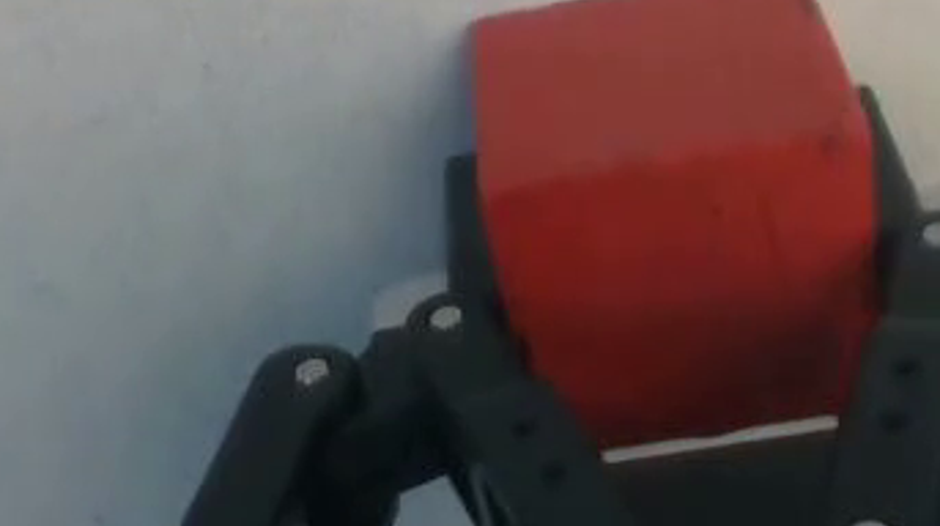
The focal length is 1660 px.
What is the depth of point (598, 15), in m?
0.239
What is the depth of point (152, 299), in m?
0.276
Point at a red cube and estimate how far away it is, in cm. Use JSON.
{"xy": [661, 127], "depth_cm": 20.5}
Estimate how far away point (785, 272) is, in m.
0.204
